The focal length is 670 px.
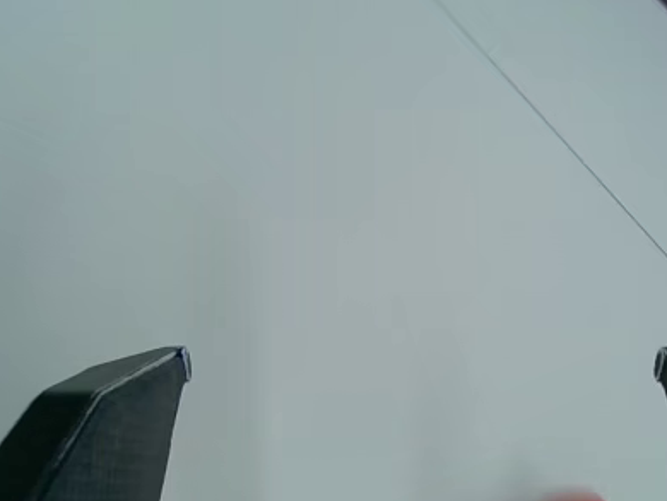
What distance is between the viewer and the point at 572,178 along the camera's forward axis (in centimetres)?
33.3

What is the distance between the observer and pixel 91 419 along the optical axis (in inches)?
2.77

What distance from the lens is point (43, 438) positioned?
0.220ft

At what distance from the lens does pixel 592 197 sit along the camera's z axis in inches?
12.99

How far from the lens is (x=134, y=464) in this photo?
8.1 cm

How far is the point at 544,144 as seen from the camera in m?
0.341

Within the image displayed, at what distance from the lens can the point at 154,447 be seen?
3.53 inches

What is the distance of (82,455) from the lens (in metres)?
0.068

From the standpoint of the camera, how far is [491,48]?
37.6 centimetres
